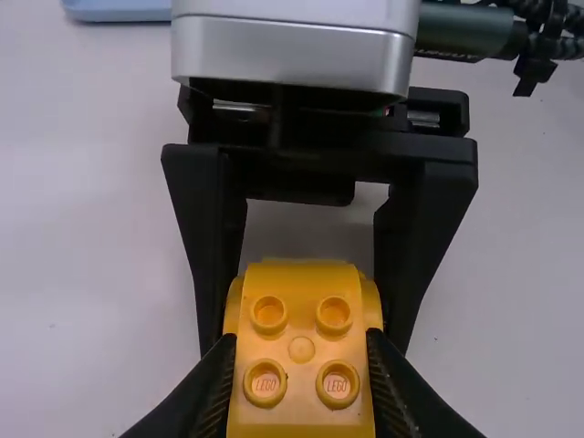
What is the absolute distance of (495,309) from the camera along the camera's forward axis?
0.519 feet

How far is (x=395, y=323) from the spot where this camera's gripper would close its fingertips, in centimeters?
4.0

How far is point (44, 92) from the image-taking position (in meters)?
0.27

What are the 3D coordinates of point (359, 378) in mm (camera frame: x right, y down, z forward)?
(13, 35, 79)

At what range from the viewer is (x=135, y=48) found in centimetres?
31.6

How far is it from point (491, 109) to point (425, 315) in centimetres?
18.4

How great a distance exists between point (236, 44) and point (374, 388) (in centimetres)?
7.5

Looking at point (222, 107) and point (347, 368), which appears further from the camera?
point (222, 107)

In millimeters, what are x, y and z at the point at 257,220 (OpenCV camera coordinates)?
(-22, -1, 189)

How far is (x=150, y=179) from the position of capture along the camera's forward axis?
0.684ft

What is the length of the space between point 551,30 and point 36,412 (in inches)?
7.75

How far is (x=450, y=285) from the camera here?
0.17 m

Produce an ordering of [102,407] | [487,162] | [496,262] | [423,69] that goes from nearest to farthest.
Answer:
[102,407] < [496,262] < [487,162] < [423,69]

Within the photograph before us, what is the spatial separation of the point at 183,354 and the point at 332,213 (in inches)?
3.95

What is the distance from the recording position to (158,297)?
0.522 ft

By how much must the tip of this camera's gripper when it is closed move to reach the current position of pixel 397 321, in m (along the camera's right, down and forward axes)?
(0.032, -0.001, 0.024)

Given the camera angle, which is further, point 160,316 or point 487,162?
point 487,162

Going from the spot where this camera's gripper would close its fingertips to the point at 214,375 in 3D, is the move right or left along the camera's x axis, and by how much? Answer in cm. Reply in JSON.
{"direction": "left", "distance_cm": 1.7}

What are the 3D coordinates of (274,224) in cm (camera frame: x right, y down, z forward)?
(-1.3, 0.1, 18.8)

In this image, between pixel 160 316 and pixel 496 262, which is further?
pixel 496 262

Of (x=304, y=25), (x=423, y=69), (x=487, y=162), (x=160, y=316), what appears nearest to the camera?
(x=304, y=25)

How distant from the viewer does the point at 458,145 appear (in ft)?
0.36

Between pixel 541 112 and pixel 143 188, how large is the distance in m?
0.28

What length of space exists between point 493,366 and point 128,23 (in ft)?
1.36

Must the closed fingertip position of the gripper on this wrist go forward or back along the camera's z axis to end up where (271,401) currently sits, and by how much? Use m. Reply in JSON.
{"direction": "back", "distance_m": 0.020}

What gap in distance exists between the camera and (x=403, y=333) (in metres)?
0.12

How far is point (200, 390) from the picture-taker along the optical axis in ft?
0.21
